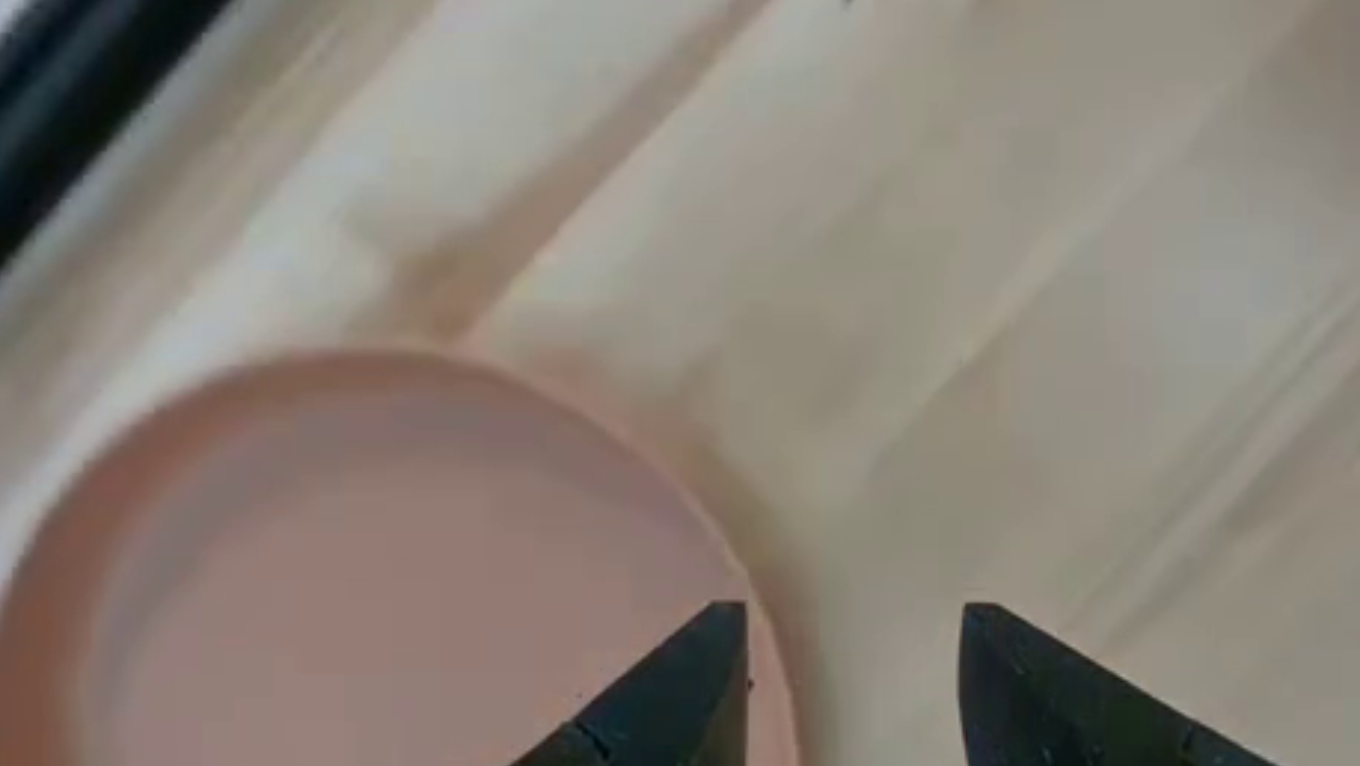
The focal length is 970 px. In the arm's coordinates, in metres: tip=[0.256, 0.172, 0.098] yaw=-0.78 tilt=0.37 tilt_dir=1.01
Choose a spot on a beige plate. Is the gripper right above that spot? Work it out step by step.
Beige plate: pixel (366, 559)
Spot straight below the gripper: (867, 572)
Offset right in the image ~ -0.117 m
Offset up in the image ~ 0.003 m
Image right, in the arm's axes = (cos(yaw), sin(yaw)) = (cos(-0.78), sin(-0.78)) = (0.711, -0.703)
Image up, in the arm's axes = (-sin(yaw), cos(yaw)) = (0.703, 0.711)
Move = offset right * image right + offset up * image up = -0.117 * (0.711, -0.703) + 0.003 * (0.703, 0.711) = (-0.081, 0.084) m
Goal = tip + move = (0.256, 0.172) + (-0.081, 0.084) = (0.175, 0.256) m
Distance to move = sqrt((-0.081)**2 + 0.084**2) = 0.117 m
Lined up (within 0.02 m)? 0.117 >= 0.02, so no
